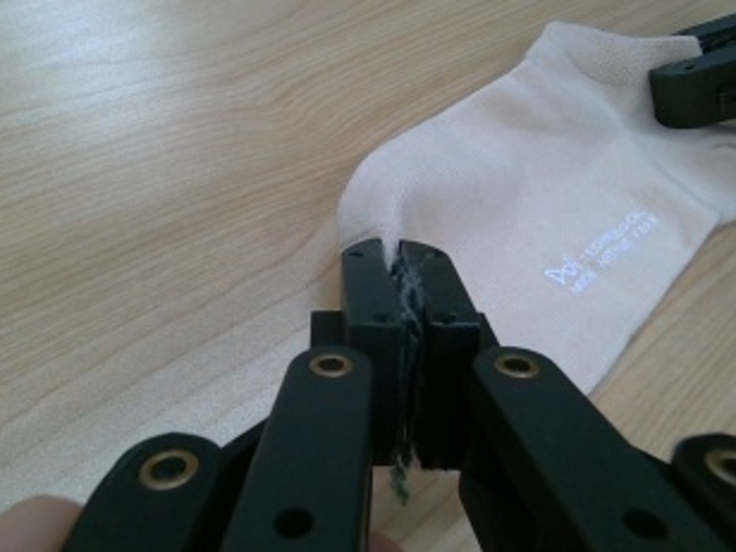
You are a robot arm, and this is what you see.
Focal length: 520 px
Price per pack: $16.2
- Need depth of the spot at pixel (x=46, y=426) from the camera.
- approximately 103 millimetres
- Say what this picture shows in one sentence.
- A black gripper pinches the edge of a pale sock lying on a wood-grain surface, while another black gripper tip reaches in at the upper right.
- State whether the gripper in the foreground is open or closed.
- Closed, or nearly so
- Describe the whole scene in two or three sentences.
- A light beige-pink sock with small white printed lettering lies on a light wood-grain surface. Black jaws with brass-coloured rings at their joints come in from the bottom and meet at the sock's edge, with some dark frayed material between them. Another black jaw-like part touches the sock at the upper right, and a bit of a finger shows at the bottom left.
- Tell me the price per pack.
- $16.2
